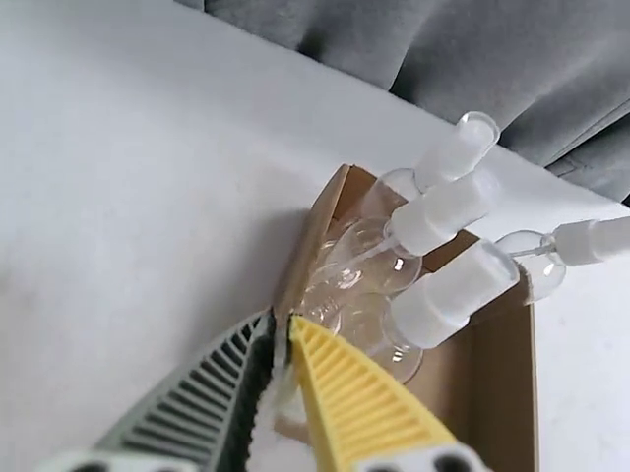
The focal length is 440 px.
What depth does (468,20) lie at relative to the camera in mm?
344

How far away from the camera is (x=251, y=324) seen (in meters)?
0.120

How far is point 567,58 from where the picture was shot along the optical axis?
1.163ft

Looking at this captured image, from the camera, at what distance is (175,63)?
329 millimetres

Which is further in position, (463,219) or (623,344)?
(623,344)

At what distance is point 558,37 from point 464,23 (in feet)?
0.237

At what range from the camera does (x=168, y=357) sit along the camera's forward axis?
22.6cm

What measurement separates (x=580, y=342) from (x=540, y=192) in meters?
0.149

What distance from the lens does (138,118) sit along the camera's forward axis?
11.52 inches

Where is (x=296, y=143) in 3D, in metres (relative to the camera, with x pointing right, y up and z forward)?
(-0.014, 0.072, 0.337)

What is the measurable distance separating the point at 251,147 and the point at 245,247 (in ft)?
0.268

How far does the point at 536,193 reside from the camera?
423mm

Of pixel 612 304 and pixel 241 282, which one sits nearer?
pixel 241 282

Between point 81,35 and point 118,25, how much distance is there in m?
0.030

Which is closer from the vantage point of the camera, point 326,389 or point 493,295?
point 326,389

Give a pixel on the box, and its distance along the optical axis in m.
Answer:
(502, 394), 0.259 m

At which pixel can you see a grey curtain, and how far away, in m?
(472, 50), 0.363 m

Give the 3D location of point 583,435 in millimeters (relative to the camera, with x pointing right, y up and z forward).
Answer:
(183, -134, 303)

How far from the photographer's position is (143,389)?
8.46 inches
